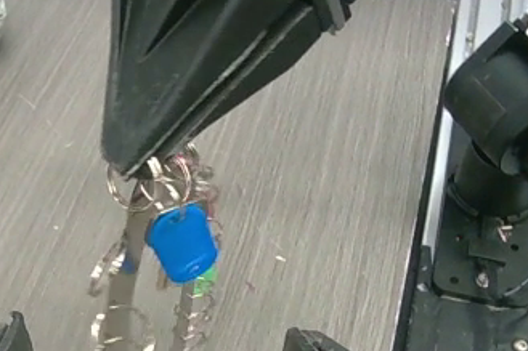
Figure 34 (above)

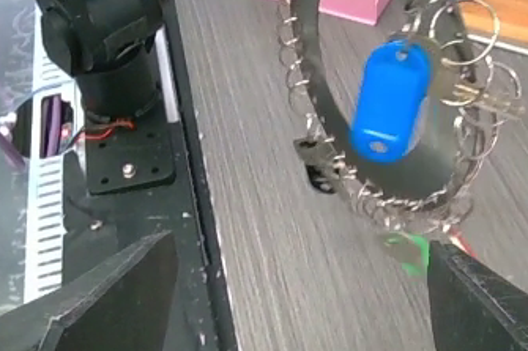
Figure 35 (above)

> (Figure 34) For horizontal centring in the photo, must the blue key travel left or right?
right
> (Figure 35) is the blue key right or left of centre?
right
